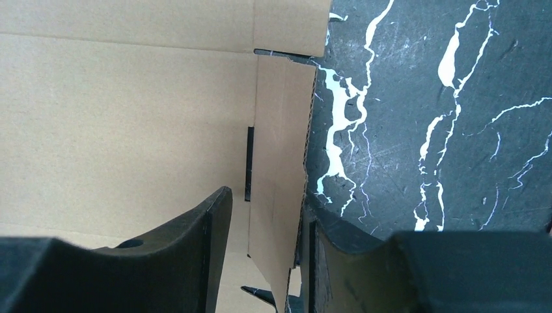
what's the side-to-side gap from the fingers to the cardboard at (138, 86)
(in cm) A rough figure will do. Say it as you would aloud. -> Seven centimetres to the left
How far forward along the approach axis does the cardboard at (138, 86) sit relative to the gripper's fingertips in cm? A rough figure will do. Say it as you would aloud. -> Six centimetres
